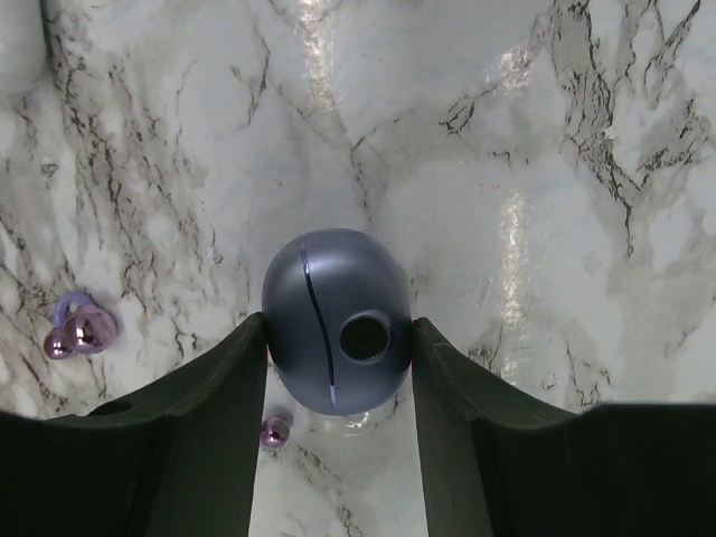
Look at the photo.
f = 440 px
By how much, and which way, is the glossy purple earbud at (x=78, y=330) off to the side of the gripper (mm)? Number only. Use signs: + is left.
99

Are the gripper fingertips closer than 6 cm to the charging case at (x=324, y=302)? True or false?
True

